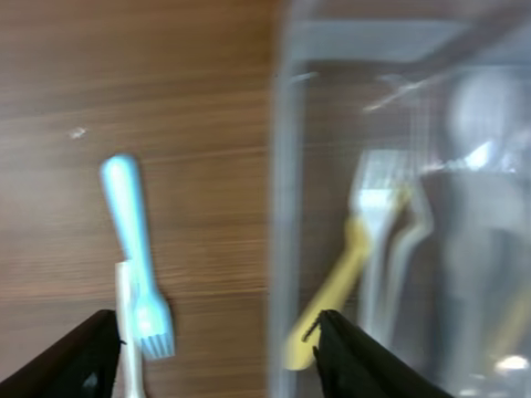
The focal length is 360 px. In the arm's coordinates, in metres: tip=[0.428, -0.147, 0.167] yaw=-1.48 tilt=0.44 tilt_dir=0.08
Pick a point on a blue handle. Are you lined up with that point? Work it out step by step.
Blue handle: at (118, 167)
Spot straight below the gripper: (218, 239)
Gap right in the picture ~ -0.075 m
Gap up in the picture ~ 0.053 m
Picture right, in the arm's axes = (cos(yaw), sin(yaw)) = (cos(-1.48), sin(-1.48)) = (0.091, -0.996)
Picture up, in the arm's axes = (-sin(yaw), cos(yaw)) = (0.996, 0.091)
Move = gap right * picture right + gap up * picture up = -0.075 * (0.091, -0.996) + 0.053 * (0.996, 0.091) = (0.046, 0.080) m
Target = tip + move = (0.428, -0.147) + (0.046, 0.080) = (0.474, -0.067) m
Distance to move = sqrt(0.046**2 + 0.080**2) = 0.092 m
Lined up (within 0.02 m)? 0.092 >= 0.02, so no
